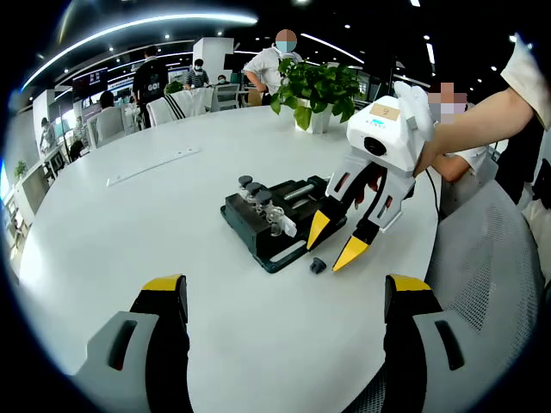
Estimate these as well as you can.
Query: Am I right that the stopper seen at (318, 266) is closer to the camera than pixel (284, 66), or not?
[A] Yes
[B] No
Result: A
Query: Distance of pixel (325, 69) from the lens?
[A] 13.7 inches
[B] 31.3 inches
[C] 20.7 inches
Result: C
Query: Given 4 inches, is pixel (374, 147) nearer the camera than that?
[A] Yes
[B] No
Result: B
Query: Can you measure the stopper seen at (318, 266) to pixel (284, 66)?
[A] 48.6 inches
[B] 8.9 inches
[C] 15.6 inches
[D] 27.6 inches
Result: D
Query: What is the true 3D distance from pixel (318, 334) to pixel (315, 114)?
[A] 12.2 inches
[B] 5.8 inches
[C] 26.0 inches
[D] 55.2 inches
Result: C
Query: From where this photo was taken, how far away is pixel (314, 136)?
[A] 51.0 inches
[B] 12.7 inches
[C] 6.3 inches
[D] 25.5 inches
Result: D
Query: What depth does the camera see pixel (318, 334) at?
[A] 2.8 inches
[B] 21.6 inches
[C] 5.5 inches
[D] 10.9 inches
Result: C
